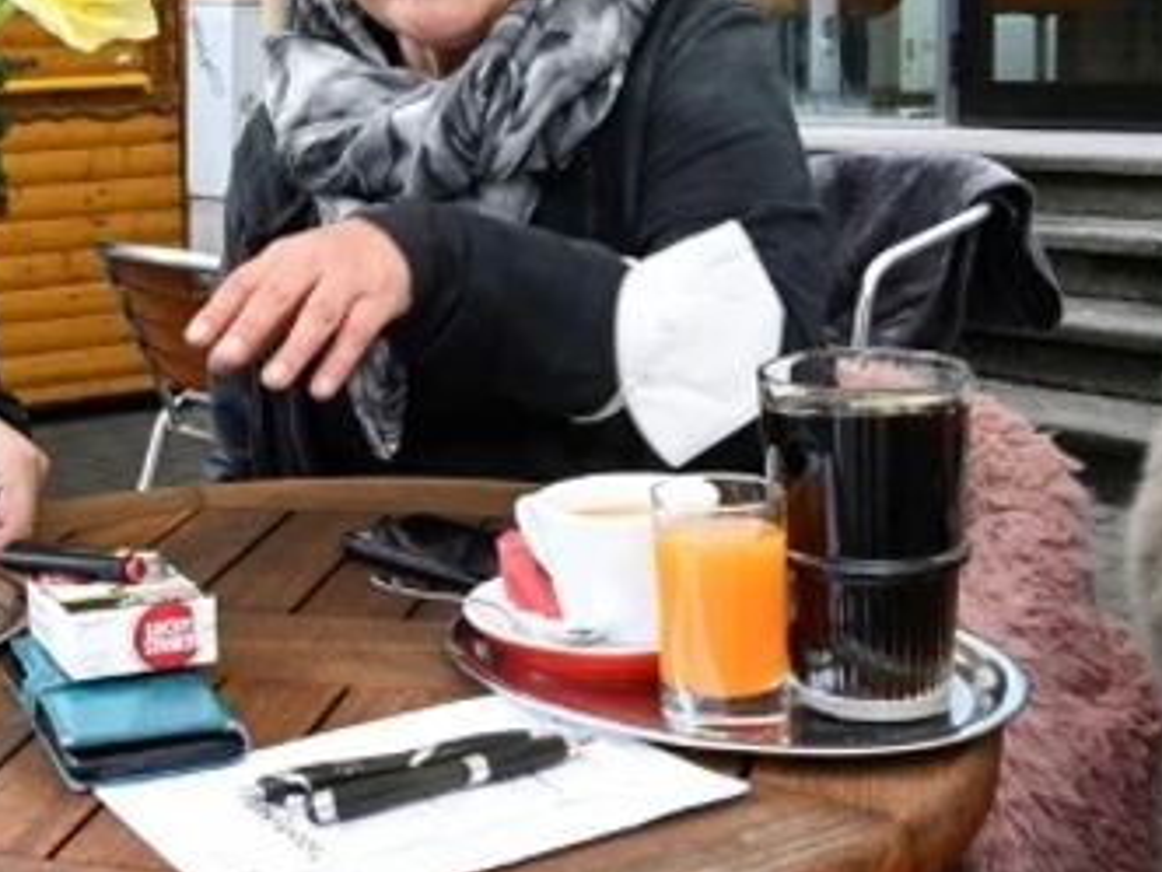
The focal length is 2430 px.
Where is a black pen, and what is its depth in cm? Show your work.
Location: (383, 765)
Opposite edges: (260, 789), (530, 733)
Size in pixels = sqrt((530 - 260)^2 + (789 - 733)^2) = 276 px
True size: about 10.5 cm
Distance = focal length * true size / size in pixels = 2430 * 10.5 / 276 = 92.4 cm
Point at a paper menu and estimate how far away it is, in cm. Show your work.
Location: (404, 838)
Opposite edges: (152, 845), (740, 782)
Size in pixels = sqrt((740 - 152)^2 + (845 - 782)^2) = 591 px
True size: about 21.9 cm
Distance = focal length * true size / size in pixels = 2430 * 21.9 / 591 = 90.0 cm
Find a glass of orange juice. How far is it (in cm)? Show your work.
Location: (719, 597)
Opposite edges: (715, 474), (726, 723)
Size in pixels = sqrt((726 - 715)^2 + (723 - 474)^2) = 249 px
True size: about 10.1 cm
Distance = focal length * true size / size in pixels = 2430 * 10.1 / 249 = 98.6 cm
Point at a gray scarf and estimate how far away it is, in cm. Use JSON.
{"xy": [470, 106], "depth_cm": 146.9}
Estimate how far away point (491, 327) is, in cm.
131.2
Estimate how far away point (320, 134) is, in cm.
154.2
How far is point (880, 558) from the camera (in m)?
0.97
